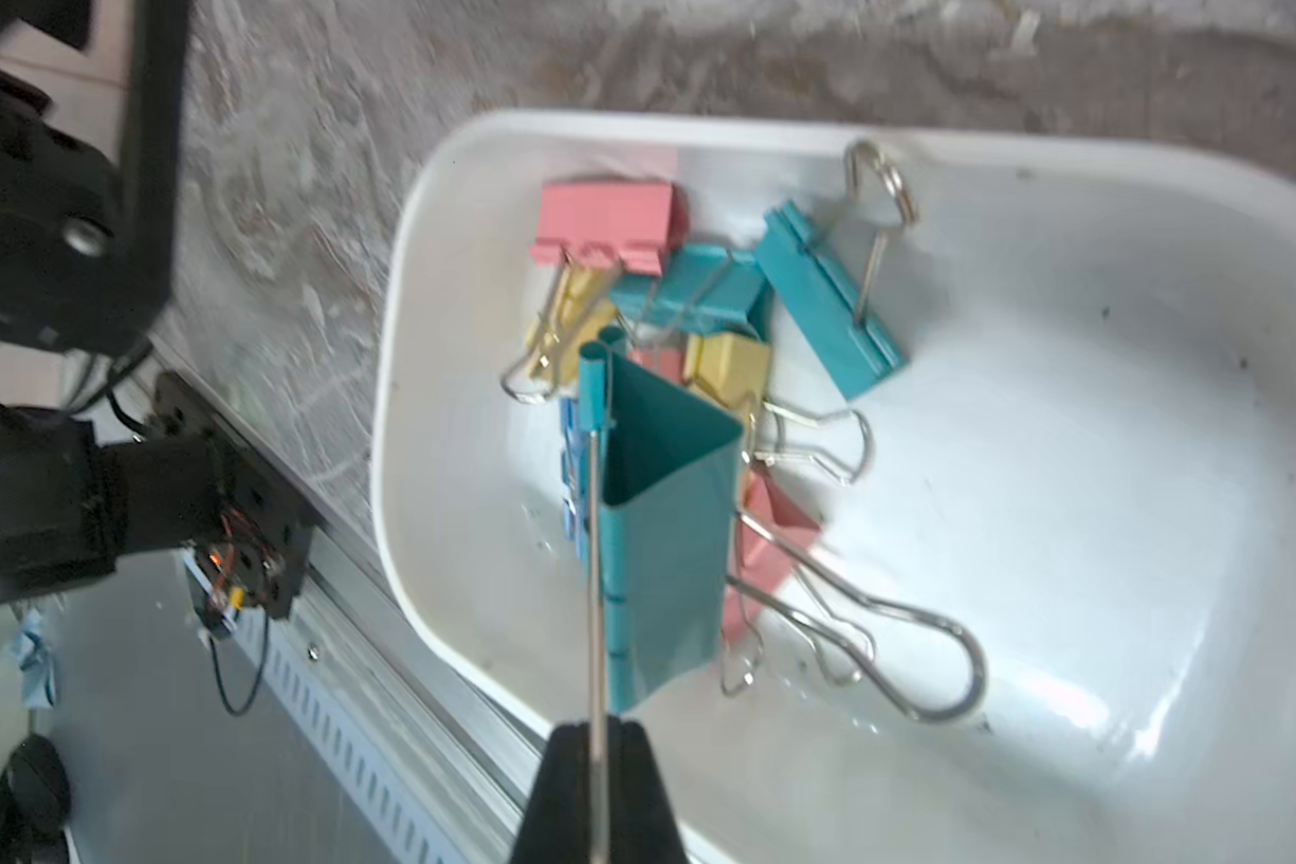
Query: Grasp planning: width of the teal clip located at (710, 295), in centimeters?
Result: 2.7 cm
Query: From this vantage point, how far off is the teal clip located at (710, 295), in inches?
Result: 8.7 in
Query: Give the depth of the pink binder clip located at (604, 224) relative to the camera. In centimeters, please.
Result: 23.7 cm
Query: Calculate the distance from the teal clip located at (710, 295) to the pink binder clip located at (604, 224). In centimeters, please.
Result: 4.4 cm
